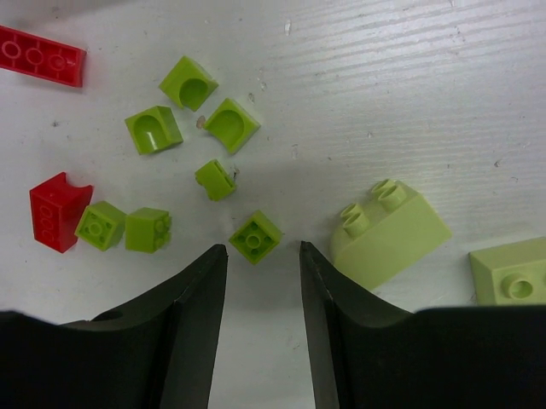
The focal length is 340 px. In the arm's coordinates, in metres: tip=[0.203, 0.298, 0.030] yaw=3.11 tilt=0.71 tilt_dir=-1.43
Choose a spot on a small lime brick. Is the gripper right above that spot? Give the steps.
Small lime brick: pixel (256, 237)
Where the gripper would land: (262, 250)
Offset right in the picture ~ -0.002 m
Offset up in the picture ~ 0.007 m
Picture right, in the arm's axes = (cos(yaw), sin(yaw)) = (cos(3.11), sin(3.11)) = (-1.000, 0.032)
Picture up, in the arm's axes = (-sin(yaw), cos(yaw)) = (-0.032, -1.000)
Move = offset right * picture right + offset up * picture up = -0.002 * (-1.000, 0.032) + 0.007 * (-0.032, -1.000) = (0.002, -0.007) m
Goal = tip + move = (0.203, 0.298) + (0.002, -0.007) = (0.205, 0.291) m
Length of the move = sqrt(0.002**2 + (-0.007)**2) = 0.007 m
Lined up (within 0.02 m)? 0.007 < 0.02, so yes
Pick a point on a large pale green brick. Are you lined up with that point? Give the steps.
Large pale green brick: pixel (388, 230)
Where the gripper would land: (262, 250)
Offset right in the picture ~ 0.050 m
Offset up in the picture ~ 0.017 m
Picture right, in the arm's axes = (cos(yaw), sin(yaw)) = (cos(3.11), sin(3.11)) = (-1.000, 0.032)
Picture up, in the arm's axes = (-sin(yaw), cos(yaw)) = (-0.032, -1.000)
Move = offset right * picture right + offset up * picture up = 0.050 * (-1.000, 0.032) + 0.017 * (-0.032, -1.000) = (-0.051, -0.015) m
Goal = tip + move = (0.203, 0.298) + (-0.051, -0.015) = (0.152, 0.283) m
Length of the move = sqrt((-0.051)**2 + (-0.015)**2) = 0.053 m
Lined up (within 0.02 m)? 0.053 >= 0.02, so no
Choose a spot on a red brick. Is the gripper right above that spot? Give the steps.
Red brick: pixel (58, 210)
Where the gripper would land: (262, 250)
Offset right in the picture ~ -0.088 m
Offset up in the picture ~ 0.019 m
Picture right, in the arm's axes = (cos(yaw), sin(yaw)) = (cos(3.11), sin(3.11)) = (-1.000, 0.032)
Picture up, in the arm's axes = (-sin(yaw), cos(yaw)) = (-0.032, -1.000)
Move = offset right * picture right + offset up * picture up = -0.088 * (-1.000, 0.032) + 0.019 * (-0.032, -1.000) = (0.087, -0.022) m
Goal = tip + move = (0.203, 0.298) + (0.087, -0.022) = (0.290, 0.276) m
Length of the move = sqrt(0.087**2 + (-0.022)**2) = 0.090 m
Lined up (within 0.02 m)? 0.090 >= 0.02, so no
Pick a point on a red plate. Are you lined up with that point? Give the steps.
Red plate: pixel (43, 55)
Where the gripper would land: (262, 250)
Offset right in the picture ~ -0.086 m
Offset up in the picture ~ 0.083 m
Picture right, in the arm's axes = (cos(yaw), sin(yaw)) = (cos(3.11), sin(3.11)) = (-1.000, 0.032)
Picture up, in the arm's axes = (-sin(yaw), cos(yaw)) = (-0.032, -1.000)
Move = offset right * picture right + offset up * picture up = -0.086 * (-1.000, 0.032) + 0.083 * (-0.032, -1.000) = (0.083, -0.086) m
Goal = tip + move = (0.203, 0.298) + (0.083, -0.086) = (0.286, 0.212) m
Length of the move = sqrt(0.083**2 + (-0.086)**2) = 0.120 m
Lined up (within 0.02 m)? 0.120 >= 0.02, so no
